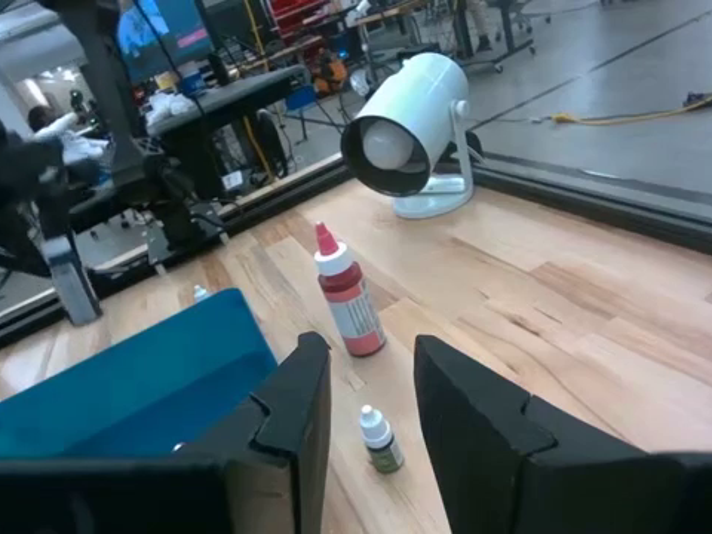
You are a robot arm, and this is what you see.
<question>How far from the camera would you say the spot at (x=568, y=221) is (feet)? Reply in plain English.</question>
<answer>By my estimate, the spot at (x=568, y=221) is 1.6 feet from the camera.</answer>
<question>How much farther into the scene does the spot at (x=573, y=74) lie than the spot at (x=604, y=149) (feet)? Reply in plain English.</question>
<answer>How much farther the spot at (x=573, y=74) is than the spot at (x=604, y=149) from the camera: 2.8 feet.</answer>
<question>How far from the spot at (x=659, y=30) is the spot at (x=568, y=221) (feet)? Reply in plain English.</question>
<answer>The 3D distance between the spot at (x=568, y=221) and the spot at (x=659, y=30) comes to 13.3 feet.</answer>
